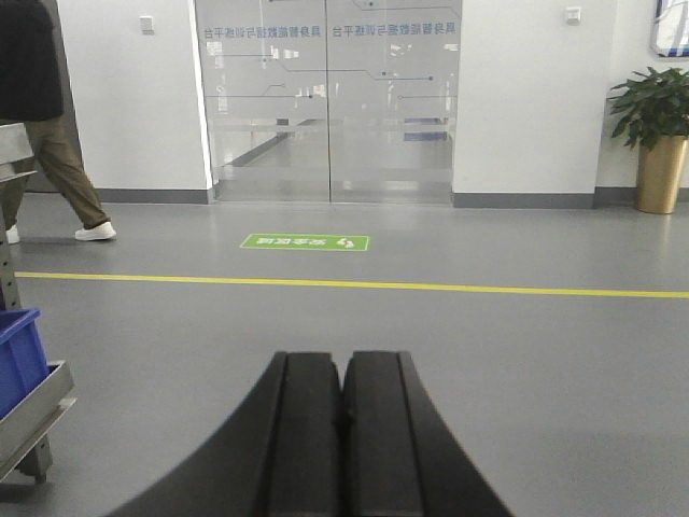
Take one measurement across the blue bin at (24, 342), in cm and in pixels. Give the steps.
Real span: about 18.6 cm
Opposite edges: (24, 309), (24, 396)
Span in pixels = 396 - 309 = 87 px
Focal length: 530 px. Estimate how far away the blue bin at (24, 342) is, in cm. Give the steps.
Depth = focal length * real span / span in pixels = 530 * 18.6 / 87 = 113.3 cm
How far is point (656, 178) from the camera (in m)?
3.595
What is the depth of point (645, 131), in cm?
346.1
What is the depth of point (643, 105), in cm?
340.9
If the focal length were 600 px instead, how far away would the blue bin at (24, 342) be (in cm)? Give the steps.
Depth = focal length * real span / span in pixels = 600 * 18.6 / 87 = 128.3 cm
